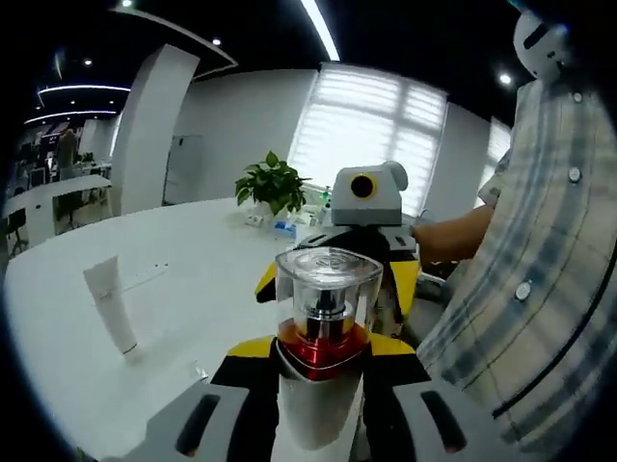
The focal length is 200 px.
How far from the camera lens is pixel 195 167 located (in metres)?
2.577

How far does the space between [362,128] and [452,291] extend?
1954 mm

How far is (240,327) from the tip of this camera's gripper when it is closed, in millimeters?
319

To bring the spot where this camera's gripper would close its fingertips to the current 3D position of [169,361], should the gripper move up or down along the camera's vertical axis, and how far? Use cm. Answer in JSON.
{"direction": "down", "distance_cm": 14.9}

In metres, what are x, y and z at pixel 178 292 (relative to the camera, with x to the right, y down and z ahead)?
(-0.336, 0.117, 0.400)

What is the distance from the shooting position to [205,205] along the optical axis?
1.134 meters

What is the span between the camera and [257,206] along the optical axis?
0.987 metres

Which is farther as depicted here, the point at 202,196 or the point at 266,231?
the point at 202,196

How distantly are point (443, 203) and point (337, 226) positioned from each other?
242.9cm

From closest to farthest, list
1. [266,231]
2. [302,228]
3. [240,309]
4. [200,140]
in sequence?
[240,309]
[266,231]
[302,228]
[200,140]

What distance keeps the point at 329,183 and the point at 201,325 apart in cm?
220.0

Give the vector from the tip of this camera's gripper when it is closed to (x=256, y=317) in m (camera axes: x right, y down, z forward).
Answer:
(-0.133, 0.113, 0.295)

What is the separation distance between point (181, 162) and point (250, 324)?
3.352 m

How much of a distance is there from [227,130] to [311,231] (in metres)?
2.343

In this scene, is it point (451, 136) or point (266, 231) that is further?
point (451, 136)

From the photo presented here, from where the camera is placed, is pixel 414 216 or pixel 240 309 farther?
pixel 414 216

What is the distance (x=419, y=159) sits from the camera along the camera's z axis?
2019mm

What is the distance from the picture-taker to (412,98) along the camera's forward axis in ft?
5.991

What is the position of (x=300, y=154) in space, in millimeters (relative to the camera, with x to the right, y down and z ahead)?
(-214, -1093, 2315)

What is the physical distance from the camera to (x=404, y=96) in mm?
1842

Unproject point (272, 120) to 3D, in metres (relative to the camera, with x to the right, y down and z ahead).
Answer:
(-0.587, -1.592, 2.240)

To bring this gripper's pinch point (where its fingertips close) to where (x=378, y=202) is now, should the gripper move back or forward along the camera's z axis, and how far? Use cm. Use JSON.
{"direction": "forward", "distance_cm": 7.1}

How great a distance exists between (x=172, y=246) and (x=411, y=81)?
2.909 meters

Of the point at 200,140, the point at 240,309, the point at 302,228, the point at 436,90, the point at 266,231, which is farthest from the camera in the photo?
the point at 200,140

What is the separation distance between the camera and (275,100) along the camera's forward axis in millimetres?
2158

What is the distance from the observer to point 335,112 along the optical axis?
2.081 meters

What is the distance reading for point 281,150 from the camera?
7.622ft
